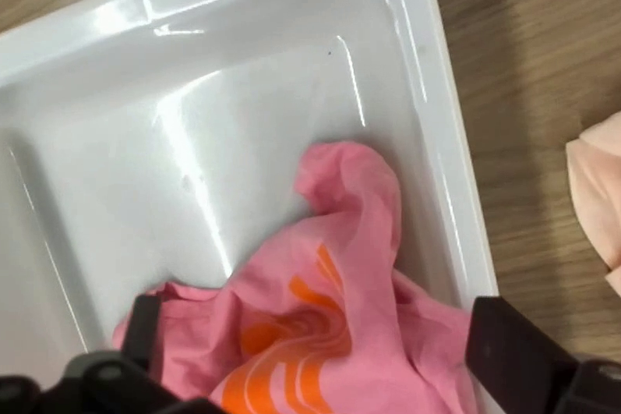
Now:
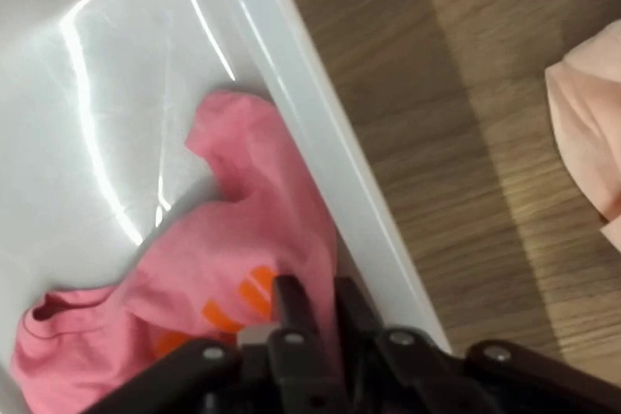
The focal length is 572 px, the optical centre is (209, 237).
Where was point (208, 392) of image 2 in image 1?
on the gripper
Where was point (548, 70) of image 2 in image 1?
[568, 144]
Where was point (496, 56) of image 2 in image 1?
[529, 129]
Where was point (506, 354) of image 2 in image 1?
on the gripper
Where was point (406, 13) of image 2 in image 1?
[462, 90]
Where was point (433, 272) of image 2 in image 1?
hidden
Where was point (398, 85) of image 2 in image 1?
hidden
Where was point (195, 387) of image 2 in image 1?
on the gripper
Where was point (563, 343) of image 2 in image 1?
hidden
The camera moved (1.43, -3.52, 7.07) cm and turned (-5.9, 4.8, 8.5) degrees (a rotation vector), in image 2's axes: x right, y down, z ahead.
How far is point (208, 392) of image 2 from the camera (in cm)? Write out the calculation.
Match in image 1: it moves with the camera, so can't triangulate
Depth ≈ 11.2 cm
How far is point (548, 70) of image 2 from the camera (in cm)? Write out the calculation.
Match in image 1: (568, 144)
Lens distortion: small
With the camera's turn undone = (568, 144) rotated by (5.9, -4.8, -8.5) degrees = (492, 40)
Shift in x = 492 - 548 = -56 px
Pixels from centre = 492 - 209 = 283 px
Depth = (focal length * move right - pixels from centre * move ahead) / shift = (572 * 1.43 - 283 * 7.07) / (-56) = (817.96 - 2000.81) / (-56) = -1182.85 / (-56) = 21.1 cm
